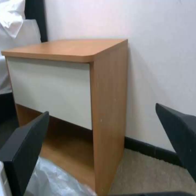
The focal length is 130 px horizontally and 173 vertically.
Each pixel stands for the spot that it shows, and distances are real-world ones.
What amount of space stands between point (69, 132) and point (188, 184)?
591mm

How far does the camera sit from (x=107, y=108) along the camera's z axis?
444 millimetres

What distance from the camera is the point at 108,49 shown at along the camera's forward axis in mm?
399

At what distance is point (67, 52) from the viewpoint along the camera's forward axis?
35.6cm

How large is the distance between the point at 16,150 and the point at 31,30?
723 mm

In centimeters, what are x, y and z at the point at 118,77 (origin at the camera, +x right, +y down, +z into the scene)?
(7.5, -5.7, 51.1)

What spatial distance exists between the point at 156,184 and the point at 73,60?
546 mm

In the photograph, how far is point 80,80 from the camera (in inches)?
13.85

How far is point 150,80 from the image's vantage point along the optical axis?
59.7 cm

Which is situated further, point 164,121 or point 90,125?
point 90,125

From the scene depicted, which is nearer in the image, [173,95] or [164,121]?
[164,121]

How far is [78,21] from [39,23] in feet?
0.79

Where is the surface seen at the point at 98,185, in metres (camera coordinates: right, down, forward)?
(0.000, 0.225, 0.453)

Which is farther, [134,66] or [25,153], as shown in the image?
[134,66]

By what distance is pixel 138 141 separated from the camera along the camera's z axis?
0.72 m

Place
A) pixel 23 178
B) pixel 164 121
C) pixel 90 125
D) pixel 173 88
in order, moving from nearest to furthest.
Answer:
pixel 23 178 → pixel 164 121 → pixel 90 125 → pixel 173 88

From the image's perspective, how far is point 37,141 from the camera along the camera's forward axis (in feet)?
0.32

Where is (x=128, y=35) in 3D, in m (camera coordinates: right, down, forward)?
(0.129, -0.204, 0.583)

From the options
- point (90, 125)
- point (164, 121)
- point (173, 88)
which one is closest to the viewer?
point (164, 121)

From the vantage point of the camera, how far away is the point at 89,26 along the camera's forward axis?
646mm

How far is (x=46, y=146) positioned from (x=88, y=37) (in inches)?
18.33

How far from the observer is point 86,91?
1.166 feet

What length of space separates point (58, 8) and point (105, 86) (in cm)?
49.3
